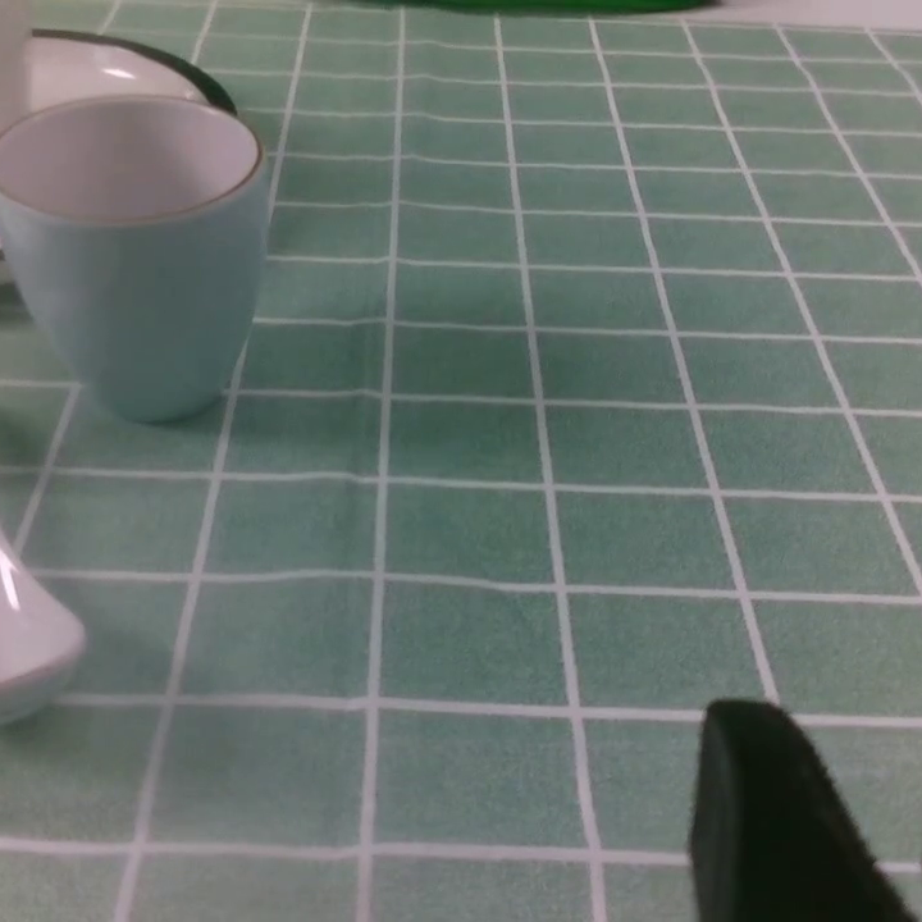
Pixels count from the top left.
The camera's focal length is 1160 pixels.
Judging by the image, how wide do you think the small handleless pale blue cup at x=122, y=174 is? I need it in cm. 6.7
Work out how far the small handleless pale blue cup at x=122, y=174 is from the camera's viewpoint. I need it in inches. 13.4
